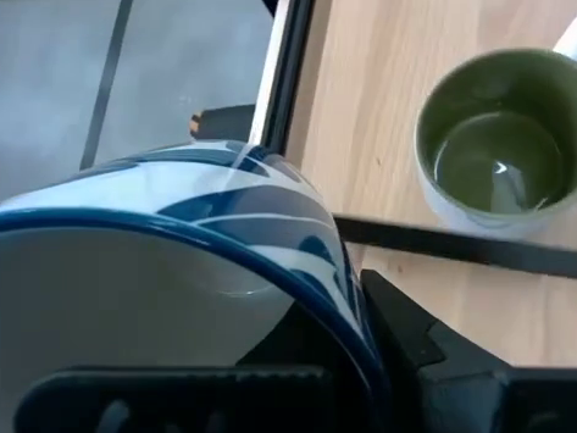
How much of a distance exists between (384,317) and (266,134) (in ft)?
1.103

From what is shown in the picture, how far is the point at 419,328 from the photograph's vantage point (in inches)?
2.76

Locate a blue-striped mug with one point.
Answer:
(168, 266)

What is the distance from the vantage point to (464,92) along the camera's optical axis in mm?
220

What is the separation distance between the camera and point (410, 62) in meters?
0.313

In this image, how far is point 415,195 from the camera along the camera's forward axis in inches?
11.64

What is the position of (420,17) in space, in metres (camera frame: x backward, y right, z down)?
(-0.315, 0.107, -0.162)

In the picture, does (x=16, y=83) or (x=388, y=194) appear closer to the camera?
(x=388, y=194)

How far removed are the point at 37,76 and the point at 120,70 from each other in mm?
540

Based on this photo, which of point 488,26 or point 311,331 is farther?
point 488,26

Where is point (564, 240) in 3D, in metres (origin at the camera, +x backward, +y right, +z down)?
(-0.288, 0.212, 0.019)

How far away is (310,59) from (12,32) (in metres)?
2.416

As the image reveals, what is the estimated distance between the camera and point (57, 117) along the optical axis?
1.901m

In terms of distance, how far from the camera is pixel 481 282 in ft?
1.008

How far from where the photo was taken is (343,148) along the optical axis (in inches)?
12.80

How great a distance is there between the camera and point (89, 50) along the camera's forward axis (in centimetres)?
188.9

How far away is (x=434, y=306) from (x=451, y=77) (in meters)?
0.188

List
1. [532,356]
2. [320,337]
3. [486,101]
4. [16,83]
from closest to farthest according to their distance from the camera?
[320,337] < [486,101] < [532,356] < [16,83]

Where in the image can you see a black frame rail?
(497, 253)
